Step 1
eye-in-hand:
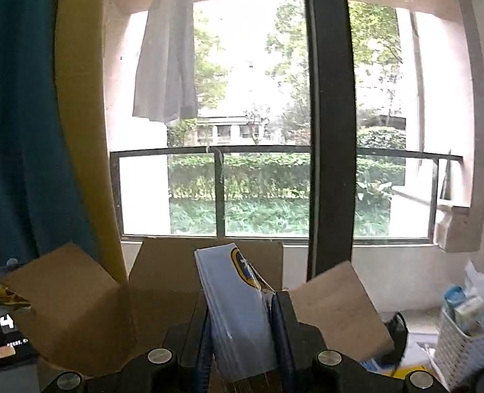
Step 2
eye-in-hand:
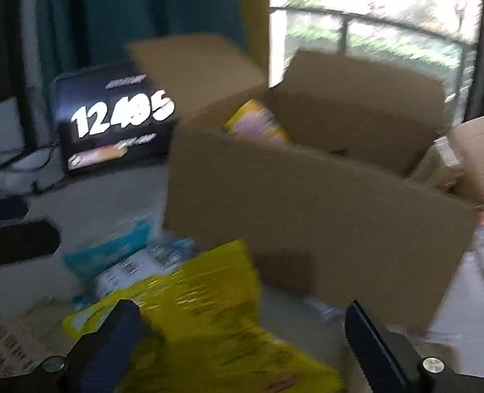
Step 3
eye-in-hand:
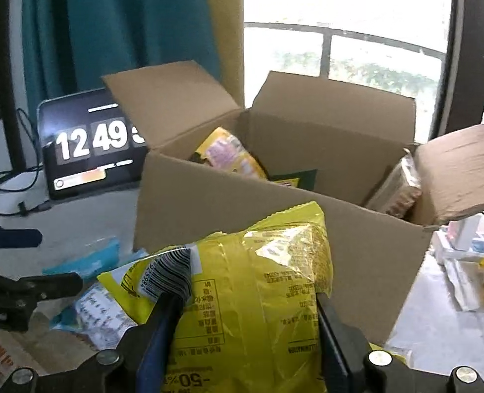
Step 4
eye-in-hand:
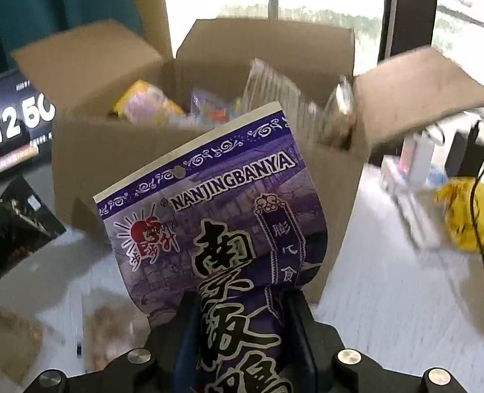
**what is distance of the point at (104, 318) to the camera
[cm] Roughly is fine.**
21

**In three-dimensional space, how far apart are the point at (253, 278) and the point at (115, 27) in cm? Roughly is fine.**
43

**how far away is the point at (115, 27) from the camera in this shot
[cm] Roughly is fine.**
37

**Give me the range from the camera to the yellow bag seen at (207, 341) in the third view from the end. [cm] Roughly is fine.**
12

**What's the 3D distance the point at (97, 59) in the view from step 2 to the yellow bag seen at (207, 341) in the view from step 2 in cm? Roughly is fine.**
58

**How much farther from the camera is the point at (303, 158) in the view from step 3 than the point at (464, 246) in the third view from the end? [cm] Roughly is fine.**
29

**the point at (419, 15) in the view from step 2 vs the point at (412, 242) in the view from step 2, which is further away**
point at (419, 15) in the view from step 2

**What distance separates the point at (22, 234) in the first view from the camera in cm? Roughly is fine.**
47

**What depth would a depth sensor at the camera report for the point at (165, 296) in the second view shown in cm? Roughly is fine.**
15

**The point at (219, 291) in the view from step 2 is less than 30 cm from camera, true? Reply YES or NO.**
YES

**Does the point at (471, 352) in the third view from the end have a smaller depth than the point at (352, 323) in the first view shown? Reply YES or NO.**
YES

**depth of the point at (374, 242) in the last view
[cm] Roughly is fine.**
30

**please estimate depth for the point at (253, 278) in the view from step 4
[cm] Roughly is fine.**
11

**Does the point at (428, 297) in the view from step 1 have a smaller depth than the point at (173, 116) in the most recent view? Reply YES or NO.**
NO

